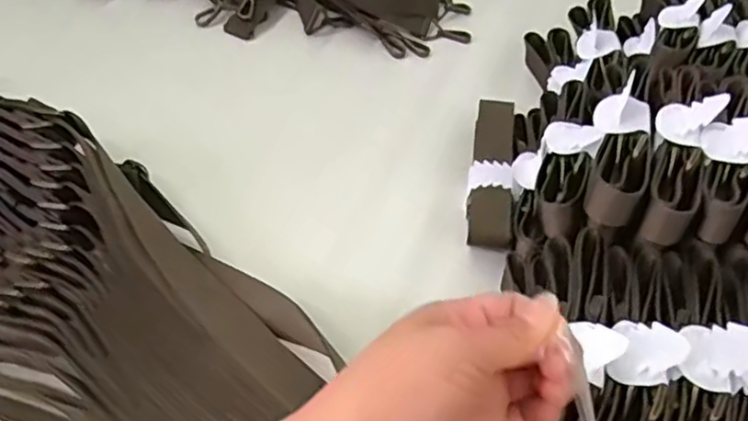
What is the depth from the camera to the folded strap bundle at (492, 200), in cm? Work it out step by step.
Edge pixels: (492, 100), (490, 249)
Real span across the view ≈ 14.1 cm
Apparent span = sqrt((492 - 490)^2 + (249 - 100)^2) = 149 px
Focal length ≈ 650 px
Distance from the camera = focal length * real span / apparent span = 650 * 14.1 / 149 = 61.5 cm
